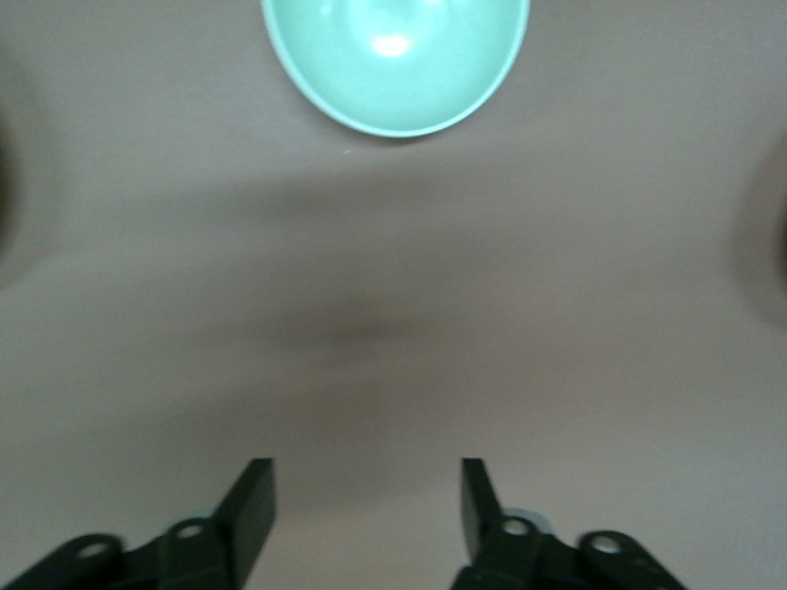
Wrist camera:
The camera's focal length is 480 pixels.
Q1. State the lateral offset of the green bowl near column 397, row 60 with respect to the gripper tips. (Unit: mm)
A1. Right 10 mm.

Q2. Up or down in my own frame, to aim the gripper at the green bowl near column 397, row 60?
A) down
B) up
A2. B) up

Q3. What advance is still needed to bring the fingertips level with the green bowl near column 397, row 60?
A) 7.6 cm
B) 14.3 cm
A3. B) 14.3 cm

